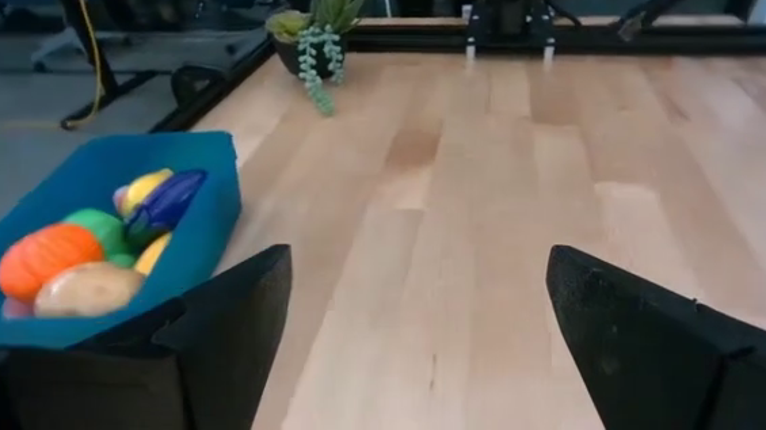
The eggplant @ (167, 202) is out of line with the gripper, and to fix that it must be moved in the image to the right.
The sideways direction that takes the gripper away from the potato @ (84, 289) is right.
Considering only the image's vertical axis, the way the eggplant @ (167, 202) lies from the potato @ (84, 289) is up.
